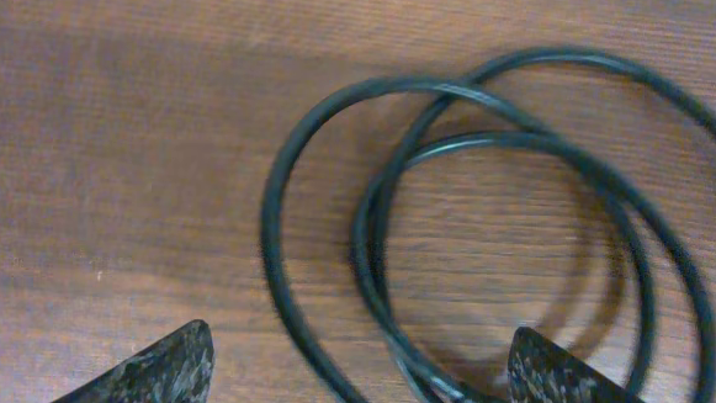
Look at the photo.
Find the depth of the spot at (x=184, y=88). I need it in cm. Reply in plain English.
Maybe 15.3 centimeters.
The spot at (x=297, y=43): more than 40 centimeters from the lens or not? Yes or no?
no
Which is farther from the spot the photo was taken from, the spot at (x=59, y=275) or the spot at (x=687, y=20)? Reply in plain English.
My answer is the spot at (x=687, y=20).
